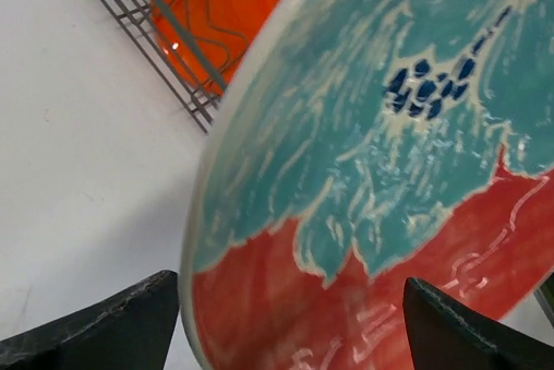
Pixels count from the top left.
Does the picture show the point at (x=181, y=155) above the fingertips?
Yes.

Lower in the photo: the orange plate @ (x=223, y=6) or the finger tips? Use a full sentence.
In the photo, the finger tips appear lower than the orange plate @ (x=223, y=6).

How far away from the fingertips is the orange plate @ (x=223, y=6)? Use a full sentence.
The Euclidean distance from the gripper fingertips to the orange plate @ (x=223, y=6) is 14.1 inches.

